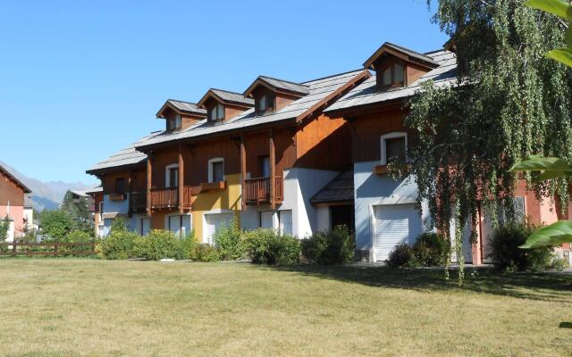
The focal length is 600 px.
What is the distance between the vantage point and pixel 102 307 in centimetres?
1167

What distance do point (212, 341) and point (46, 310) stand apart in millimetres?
4628

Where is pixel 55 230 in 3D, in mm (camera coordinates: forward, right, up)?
(46375, -17651, -4010)

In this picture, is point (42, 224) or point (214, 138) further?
point (42, 224)

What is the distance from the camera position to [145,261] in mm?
27891

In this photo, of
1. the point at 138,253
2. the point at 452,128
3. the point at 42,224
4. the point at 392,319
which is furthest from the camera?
the point at 42,224

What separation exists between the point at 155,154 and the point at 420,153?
21.8 m

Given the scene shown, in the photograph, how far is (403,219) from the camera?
2298cm

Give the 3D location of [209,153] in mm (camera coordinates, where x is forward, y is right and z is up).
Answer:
(30656, -3874, 1246)

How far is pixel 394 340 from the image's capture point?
830 centimetres

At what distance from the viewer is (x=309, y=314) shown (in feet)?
34.8

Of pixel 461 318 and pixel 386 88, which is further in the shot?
pixel 386 88

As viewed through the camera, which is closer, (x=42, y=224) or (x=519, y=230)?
(x=519, y=230)

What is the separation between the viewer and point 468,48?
552 inches

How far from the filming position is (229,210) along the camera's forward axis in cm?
2906

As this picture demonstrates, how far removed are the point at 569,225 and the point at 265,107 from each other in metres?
27.5

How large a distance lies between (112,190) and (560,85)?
103ft

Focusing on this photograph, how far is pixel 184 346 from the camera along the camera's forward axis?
795cm

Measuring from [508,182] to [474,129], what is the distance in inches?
54.5

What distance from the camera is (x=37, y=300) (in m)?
12.8

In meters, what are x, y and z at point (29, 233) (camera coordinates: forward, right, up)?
(51.00, -21.67, -4.64)

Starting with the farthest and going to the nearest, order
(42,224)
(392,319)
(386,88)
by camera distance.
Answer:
(42,224), (386,88), (392,319)

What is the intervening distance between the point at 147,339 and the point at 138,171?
96.0ft
